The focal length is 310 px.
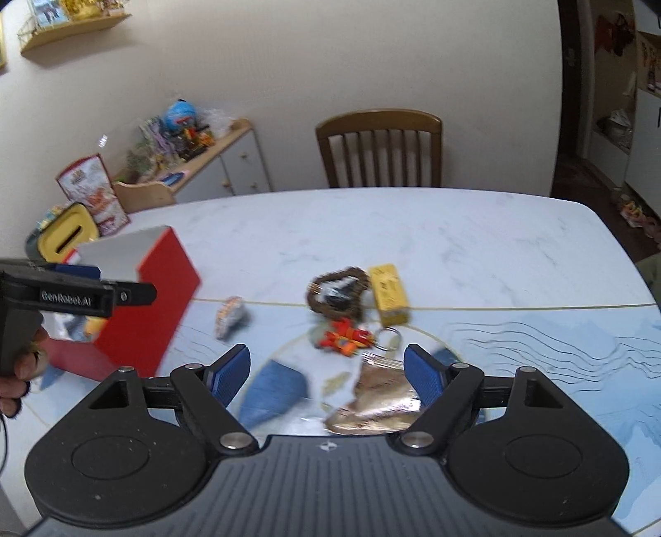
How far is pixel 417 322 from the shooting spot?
13.12 inches

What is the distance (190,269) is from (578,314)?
53.5cm

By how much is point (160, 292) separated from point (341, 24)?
1.050 m

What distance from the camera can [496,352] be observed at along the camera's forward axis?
0.283 m

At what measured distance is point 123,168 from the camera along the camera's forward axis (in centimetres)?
80.2

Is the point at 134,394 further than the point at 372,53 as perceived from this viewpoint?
No

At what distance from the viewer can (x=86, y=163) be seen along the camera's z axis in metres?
0.565

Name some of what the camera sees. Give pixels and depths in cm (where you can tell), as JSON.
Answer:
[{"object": "brown woven wreath", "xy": [339, 291], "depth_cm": 35.3}, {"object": "snack bag", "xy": [93, 194], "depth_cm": 61.3}, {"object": "small cartoon-face charm", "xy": [229, 316], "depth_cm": 35.0}, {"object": "yellow box", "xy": [388, 293], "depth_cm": 33.3}, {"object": "yellow-lidded bin", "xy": [68, 238], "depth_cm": 55.7}, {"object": "red-orange keyring toy", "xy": [345, 335]}]

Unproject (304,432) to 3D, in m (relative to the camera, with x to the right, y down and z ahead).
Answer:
(-0.021, 0.146, 0.263)

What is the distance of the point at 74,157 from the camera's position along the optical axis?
2.206ft

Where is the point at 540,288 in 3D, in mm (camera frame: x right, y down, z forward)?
(272, 17, 327)

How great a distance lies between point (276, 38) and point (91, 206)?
2.829ft

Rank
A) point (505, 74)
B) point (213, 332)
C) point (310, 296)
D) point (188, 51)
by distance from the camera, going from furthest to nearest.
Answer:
point (188, 51) → point (505, 74) → point (213, 332) → point (310, 296)

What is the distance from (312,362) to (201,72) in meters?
1.262

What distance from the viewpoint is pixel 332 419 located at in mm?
240

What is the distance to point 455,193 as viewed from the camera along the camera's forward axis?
518 mm

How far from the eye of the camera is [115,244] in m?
0.430
